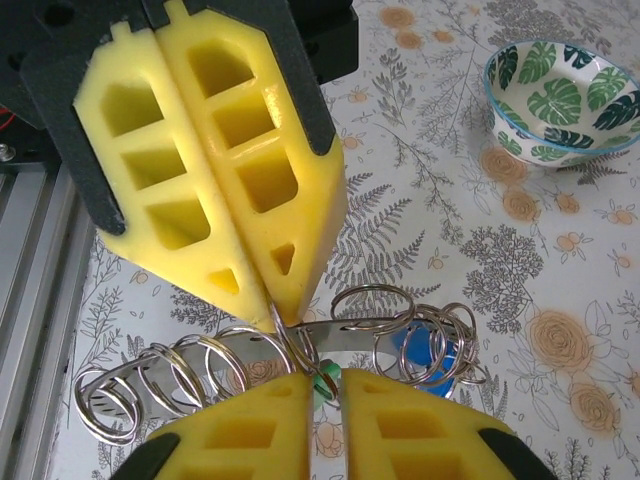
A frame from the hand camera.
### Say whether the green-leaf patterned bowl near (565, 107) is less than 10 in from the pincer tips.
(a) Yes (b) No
(b) No

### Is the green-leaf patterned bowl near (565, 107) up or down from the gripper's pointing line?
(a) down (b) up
(b) up

